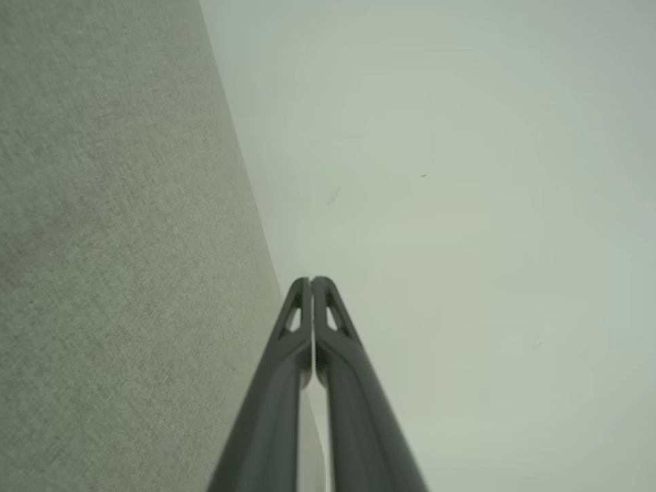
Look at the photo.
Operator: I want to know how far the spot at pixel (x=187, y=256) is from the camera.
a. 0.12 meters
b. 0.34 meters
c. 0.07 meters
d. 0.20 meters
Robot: d
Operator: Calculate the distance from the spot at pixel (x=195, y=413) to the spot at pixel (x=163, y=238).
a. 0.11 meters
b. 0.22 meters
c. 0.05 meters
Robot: a
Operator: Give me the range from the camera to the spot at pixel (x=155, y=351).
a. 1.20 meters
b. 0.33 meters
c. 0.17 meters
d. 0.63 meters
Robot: c
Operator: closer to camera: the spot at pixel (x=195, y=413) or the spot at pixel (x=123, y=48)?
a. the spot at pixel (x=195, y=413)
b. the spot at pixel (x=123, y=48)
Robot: b
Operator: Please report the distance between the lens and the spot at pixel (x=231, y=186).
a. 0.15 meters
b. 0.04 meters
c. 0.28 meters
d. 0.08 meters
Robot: c
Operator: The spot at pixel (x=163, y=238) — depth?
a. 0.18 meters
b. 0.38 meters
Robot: a
